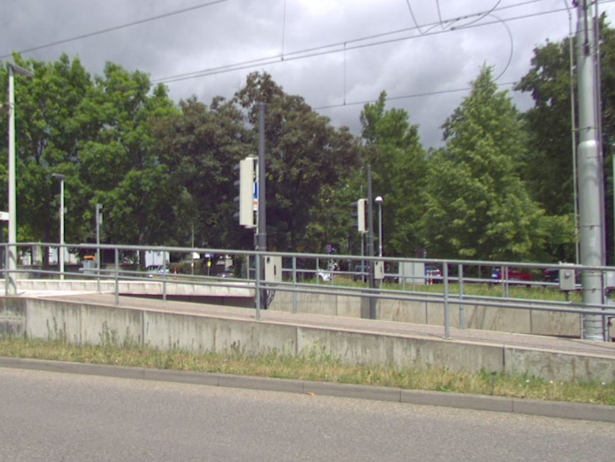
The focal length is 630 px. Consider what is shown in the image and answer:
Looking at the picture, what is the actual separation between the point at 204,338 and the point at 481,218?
18.1 meters

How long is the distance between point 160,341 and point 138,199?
906 inches

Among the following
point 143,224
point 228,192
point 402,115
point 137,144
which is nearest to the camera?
point 228,192

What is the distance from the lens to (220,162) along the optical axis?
2753 cm

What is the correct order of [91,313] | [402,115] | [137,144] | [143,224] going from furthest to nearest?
[402,115] → [143,224] → [137,144] → [91,313]

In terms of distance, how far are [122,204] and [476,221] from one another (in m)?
16.1

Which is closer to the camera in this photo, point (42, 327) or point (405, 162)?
point (42, 327)

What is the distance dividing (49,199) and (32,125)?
405 cm

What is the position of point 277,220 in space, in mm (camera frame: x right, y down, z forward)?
(-1327, -439, 26943)

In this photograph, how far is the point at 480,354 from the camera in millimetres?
7373

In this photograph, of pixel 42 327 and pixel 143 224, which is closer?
pixel 42 327

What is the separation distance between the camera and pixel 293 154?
27227mm

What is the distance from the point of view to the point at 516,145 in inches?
1021

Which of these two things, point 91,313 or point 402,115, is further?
point 402,115

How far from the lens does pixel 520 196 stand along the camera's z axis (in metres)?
25.3

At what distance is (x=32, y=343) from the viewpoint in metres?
9.21

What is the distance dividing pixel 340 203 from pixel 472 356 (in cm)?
2797

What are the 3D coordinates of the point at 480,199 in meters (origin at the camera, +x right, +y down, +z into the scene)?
(6.24, -1.12, 24.86)

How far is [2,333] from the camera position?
9.54 metres

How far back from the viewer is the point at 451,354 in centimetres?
739

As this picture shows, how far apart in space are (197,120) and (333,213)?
8914 millimetres

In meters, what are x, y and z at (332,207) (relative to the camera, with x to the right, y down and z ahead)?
(1.26, -1.25, 35.34)

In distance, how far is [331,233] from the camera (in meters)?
33.7
